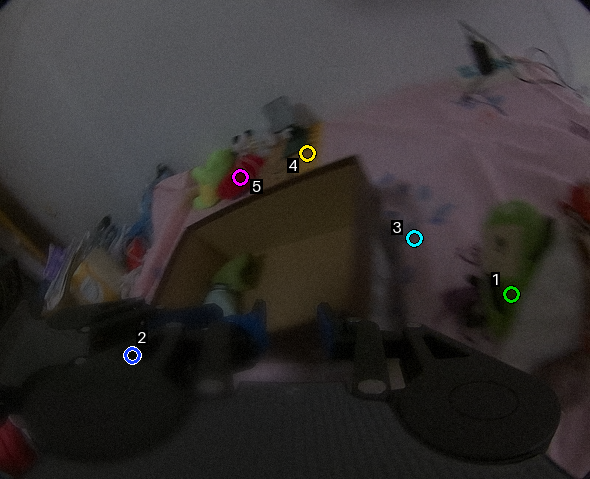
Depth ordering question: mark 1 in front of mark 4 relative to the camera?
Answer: Yes
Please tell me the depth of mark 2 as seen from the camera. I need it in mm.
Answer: 67 mm
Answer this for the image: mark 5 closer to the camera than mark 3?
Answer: No
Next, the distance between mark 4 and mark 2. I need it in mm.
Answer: 591 mm
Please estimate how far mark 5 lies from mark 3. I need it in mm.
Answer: 491 mm
